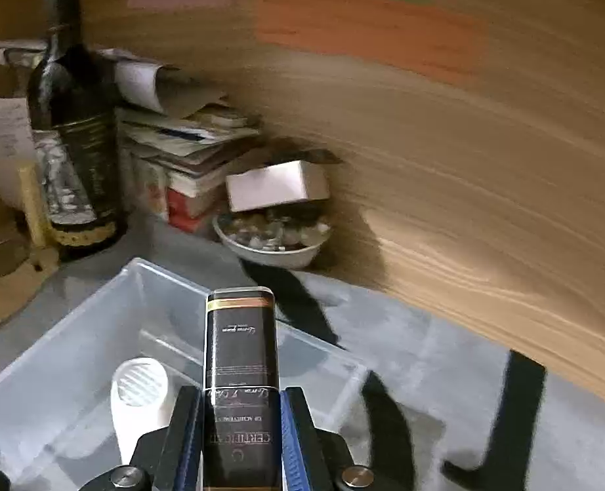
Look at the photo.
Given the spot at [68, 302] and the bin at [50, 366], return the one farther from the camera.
spot at [68, 302]

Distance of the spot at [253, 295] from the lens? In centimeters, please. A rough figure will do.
13

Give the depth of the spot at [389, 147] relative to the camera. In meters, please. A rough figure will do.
0.36

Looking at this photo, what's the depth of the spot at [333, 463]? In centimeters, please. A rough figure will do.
8

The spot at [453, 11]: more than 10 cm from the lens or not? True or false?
True

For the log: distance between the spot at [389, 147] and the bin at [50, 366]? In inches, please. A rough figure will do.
13

